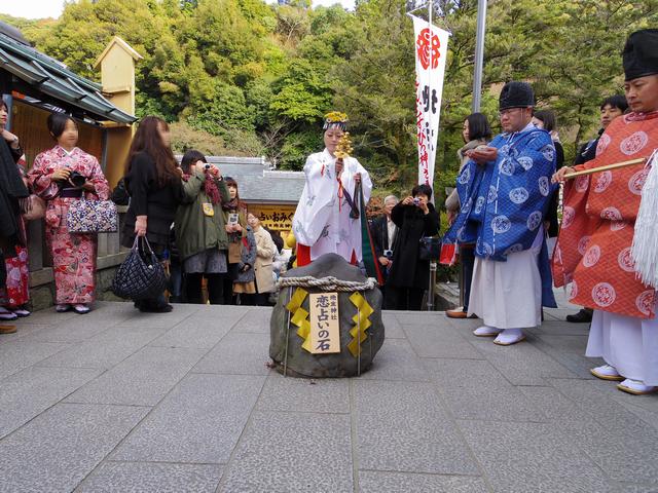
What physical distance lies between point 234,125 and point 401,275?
2708 cm

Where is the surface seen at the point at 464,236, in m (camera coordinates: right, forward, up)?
(1.19, 4.06, 0.09)

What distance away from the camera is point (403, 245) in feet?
19.1

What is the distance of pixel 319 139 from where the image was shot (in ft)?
100

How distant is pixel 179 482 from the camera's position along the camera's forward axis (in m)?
1.70

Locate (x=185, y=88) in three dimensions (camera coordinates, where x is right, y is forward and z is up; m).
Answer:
(-10.02, 32.34, 11.03)

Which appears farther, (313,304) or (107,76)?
(107,76)

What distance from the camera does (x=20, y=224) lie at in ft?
13.2

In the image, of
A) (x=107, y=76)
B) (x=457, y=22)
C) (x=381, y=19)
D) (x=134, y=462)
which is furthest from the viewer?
(x=381, y=19)

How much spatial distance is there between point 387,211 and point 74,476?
5.02 metres

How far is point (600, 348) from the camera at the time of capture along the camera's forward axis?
120 inches

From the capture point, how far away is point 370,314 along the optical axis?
2.96 metres

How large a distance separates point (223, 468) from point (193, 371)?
1.22 m

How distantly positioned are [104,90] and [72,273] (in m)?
5.05

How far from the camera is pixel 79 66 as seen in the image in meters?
30.4

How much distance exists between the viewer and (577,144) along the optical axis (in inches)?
575

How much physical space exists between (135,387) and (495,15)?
15642 mm

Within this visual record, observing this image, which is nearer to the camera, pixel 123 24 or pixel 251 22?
pixel 123 24

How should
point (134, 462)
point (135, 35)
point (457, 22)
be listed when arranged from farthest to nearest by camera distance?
point (135, 35), point (457, 22), point (134, 462)

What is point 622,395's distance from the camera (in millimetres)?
2666

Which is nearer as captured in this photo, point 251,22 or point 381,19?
point 381,19

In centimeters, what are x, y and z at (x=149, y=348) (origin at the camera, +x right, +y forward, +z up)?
(-132, 340, -75)

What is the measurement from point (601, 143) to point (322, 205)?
230 centimetres
